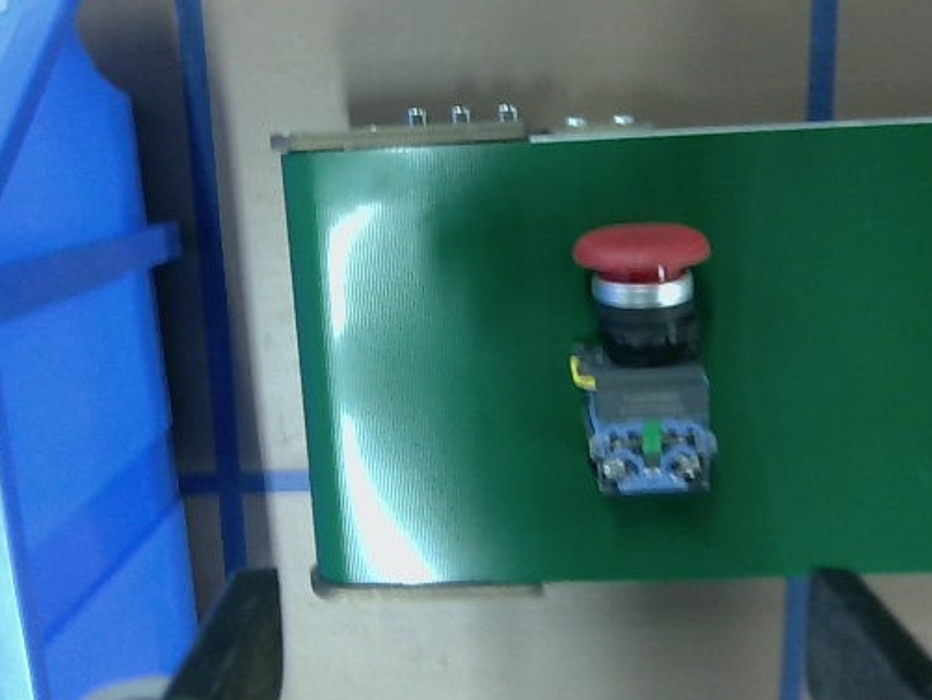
Estimate the actual length of the red-capped button.
(A) 1.6 inches (B) 3.1 inches
Answer: A
What would you say the width of the red-capped button is?
Answer: 0.7 inches.
Length of the straight line joining the red-capped button at column 642, row 252 and the blue bin at column 39, row 252?
(A) 7.0 inches (B) 1.6 inches (C) 3.3 inches (D) 14.8 inches
Answer: A
